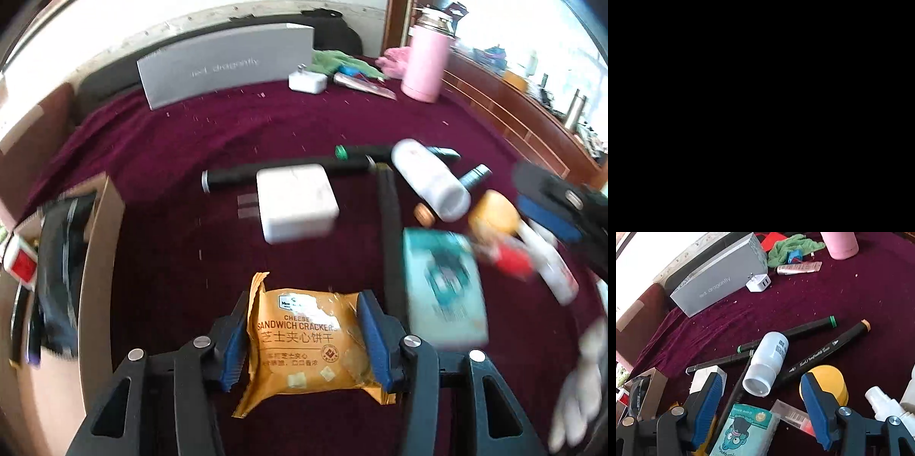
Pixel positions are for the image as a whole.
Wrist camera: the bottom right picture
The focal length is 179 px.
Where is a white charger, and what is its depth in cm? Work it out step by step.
Pixel: (759, 283)
Opposite edges: (748, 290), (768, 276)
Span in the image = √((768 - 748)² + (290 - 276)²) = 24 px
True span ≈ 5.4 cm
Distance = focal length × true span / span in the image = 179 × 5.4 / 24 = 40.3 cm
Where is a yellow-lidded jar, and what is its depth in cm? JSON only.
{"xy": [830, 382], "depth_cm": 13.1}
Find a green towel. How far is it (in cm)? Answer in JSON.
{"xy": [792, 248], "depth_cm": 43.3}
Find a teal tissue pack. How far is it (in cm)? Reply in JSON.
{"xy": [745, 440], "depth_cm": 14.3}
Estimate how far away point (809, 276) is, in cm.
32.6
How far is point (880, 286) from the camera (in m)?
0.206
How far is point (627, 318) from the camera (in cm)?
124.6
